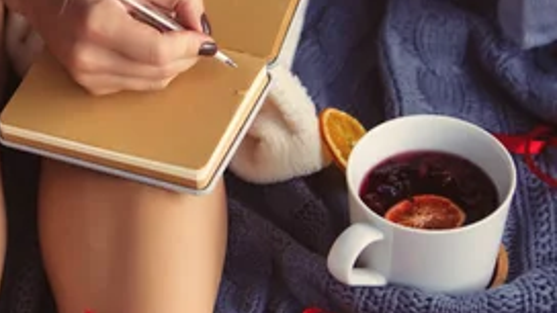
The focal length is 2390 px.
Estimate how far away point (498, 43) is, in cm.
159.1
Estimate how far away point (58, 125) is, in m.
1.354
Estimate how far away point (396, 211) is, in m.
1.376
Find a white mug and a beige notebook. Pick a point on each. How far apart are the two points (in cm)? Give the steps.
White mug: at (416, 244), depth ≈ 135.6 cm
Beige notebook: at (209, 91), depth ≈ 136.6 cm
Offset across the image ≈ 14.6 cm
Depth offset = 136.6 − 135.6 = 1.0 cm
Total distance = √(offset across the image² + depth offset²) = √(14.6² + 1.0²) = 14.6 cm
